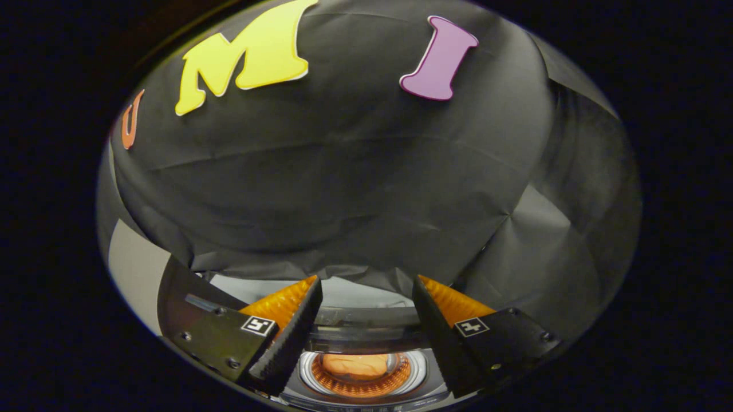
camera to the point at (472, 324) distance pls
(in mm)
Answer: 64 millimeters
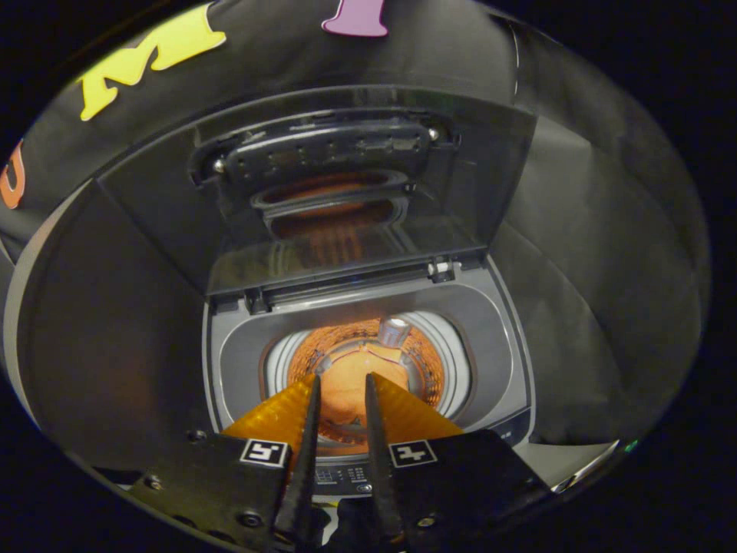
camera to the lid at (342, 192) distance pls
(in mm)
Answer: 175 millimeters
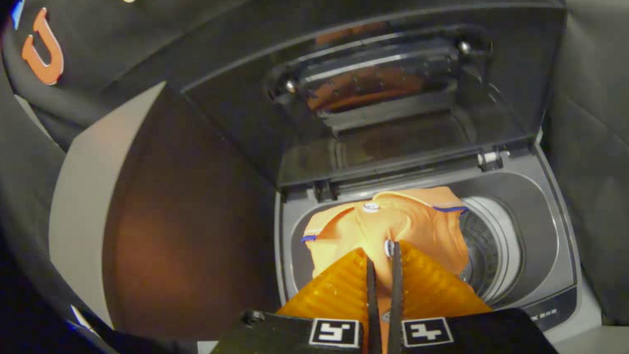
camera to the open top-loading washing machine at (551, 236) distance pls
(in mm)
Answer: 235 millimeters
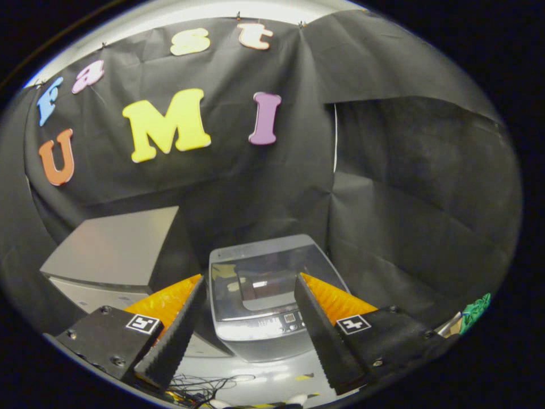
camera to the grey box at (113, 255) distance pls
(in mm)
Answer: 231 millimeters
